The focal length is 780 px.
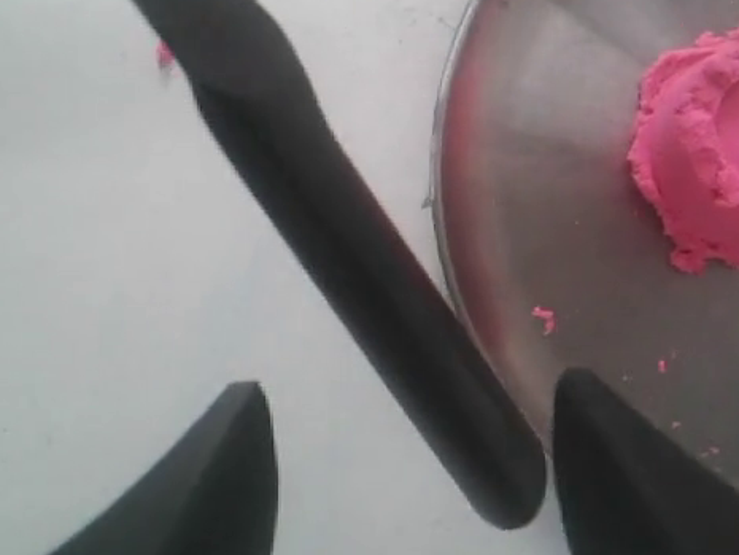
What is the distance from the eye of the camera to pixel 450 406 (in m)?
0.115

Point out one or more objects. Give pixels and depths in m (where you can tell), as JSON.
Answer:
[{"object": "knife handle", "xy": [356, 267]}, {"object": "plate", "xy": [563, 116], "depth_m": 0.264}]

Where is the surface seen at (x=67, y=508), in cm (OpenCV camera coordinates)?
(-9.5, 7.3, 25.5)

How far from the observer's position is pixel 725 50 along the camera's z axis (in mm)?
244

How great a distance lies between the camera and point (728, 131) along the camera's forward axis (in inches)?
9.33

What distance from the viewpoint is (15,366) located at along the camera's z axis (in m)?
0.258

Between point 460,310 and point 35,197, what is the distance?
144 millimetres

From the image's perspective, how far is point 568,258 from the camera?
25.9cm

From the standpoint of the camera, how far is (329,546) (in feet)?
0.834

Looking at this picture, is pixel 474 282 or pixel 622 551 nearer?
pixel 622 551

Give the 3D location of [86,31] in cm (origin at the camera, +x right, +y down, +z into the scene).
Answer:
(-9.6, -8.4, 27.1)

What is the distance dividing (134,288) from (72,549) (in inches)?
7.58

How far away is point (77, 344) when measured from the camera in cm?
26.0

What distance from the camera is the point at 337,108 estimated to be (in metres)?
0.269

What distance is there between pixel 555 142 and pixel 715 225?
0.058 meters

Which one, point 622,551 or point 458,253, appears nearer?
point 622,551

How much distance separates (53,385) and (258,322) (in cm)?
6.8
